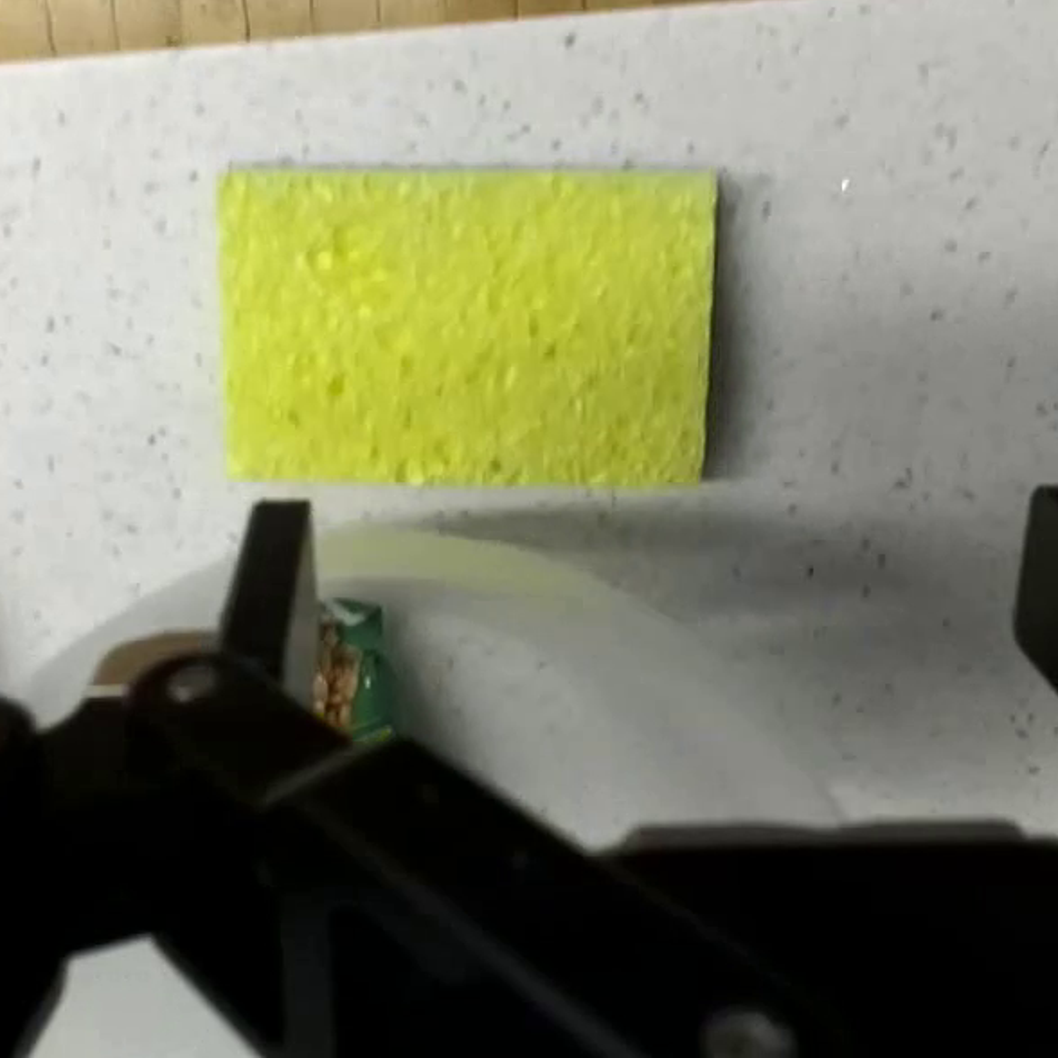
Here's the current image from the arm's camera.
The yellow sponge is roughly 0.07 m across.
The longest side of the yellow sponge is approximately 0.11 m.
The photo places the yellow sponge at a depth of 0.30 m.
